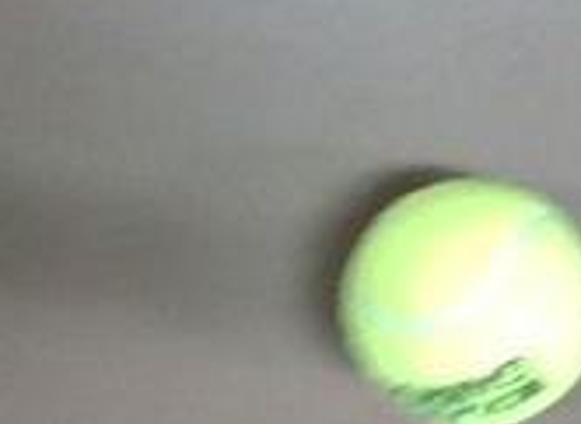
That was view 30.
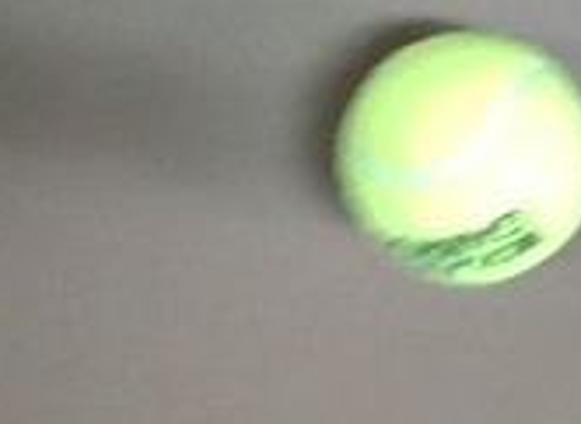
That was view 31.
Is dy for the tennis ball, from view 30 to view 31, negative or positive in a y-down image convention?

Negative.

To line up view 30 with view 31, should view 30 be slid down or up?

Up.

